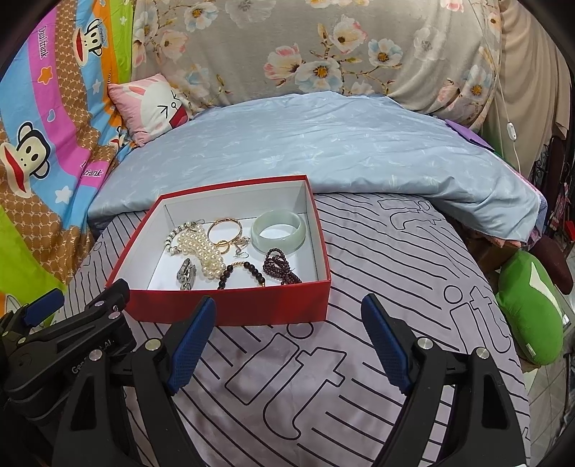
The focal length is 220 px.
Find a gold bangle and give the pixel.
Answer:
[225, 230]

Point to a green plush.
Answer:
(532, 316)

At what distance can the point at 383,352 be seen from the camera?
0.256 ft

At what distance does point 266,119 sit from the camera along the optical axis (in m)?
0.706

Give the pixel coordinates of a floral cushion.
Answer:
(323, 50)

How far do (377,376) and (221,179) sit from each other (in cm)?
37.5

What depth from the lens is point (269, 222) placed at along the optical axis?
0.316m

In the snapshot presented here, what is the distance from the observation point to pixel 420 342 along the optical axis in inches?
2.57

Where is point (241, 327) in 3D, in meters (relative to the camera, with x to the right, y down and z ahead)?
(-0.048, 0.086, 0.211)

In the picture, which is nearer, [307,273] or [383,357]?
[383,357]

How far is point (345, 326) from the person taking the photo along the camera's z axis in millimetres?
201

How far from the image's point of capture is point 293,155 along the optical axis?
421mm

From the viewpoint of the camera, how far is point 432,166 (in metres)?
0.384

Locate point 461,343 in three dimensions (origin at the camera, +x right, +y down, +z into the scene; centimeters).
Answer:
(17.5, 10.4, 15.8)

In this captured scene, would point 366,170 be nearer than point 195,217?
No

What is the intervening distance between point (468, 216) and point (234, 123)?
76.0 centimetres

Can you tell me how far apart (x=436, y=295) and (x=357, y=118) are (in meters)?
0.690

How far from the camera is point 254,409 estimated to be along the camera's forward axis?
151mm

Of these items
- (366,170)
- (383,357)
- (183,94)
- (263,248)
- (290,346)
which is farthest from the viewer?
(183,94)

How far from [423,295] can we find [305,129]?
1.728ft
